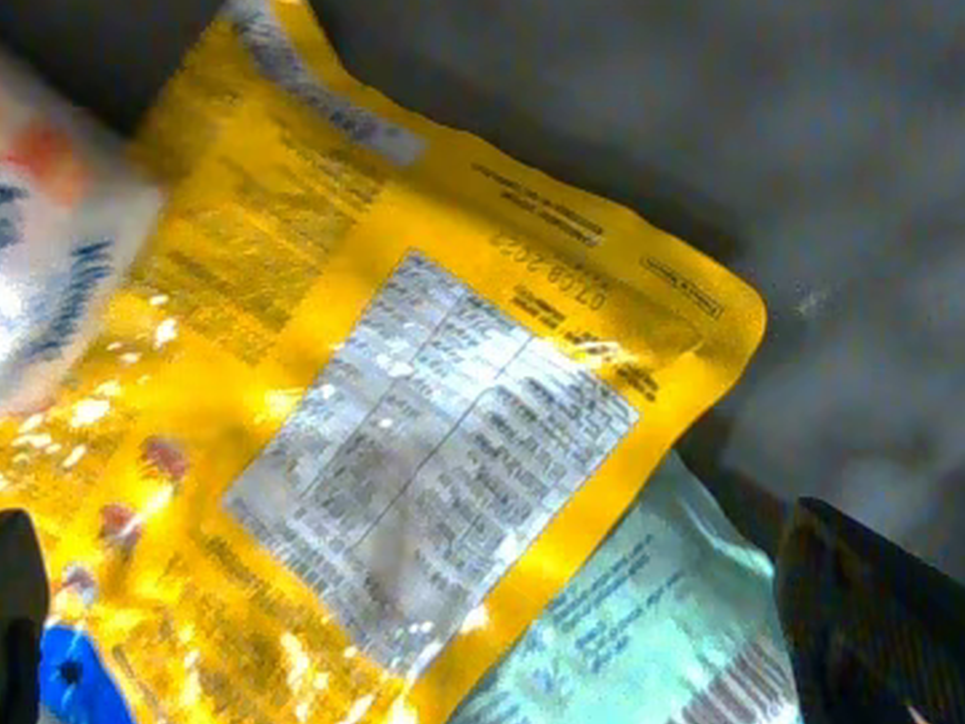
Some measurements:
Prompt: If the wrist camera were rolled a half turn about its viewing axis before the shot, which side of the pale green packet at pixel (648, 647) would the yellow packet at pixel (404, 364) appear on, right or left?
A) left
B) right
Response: B

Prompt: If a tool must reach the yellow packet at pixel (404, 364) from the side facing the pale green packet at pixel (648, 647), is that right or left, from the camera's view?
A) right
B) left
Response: A

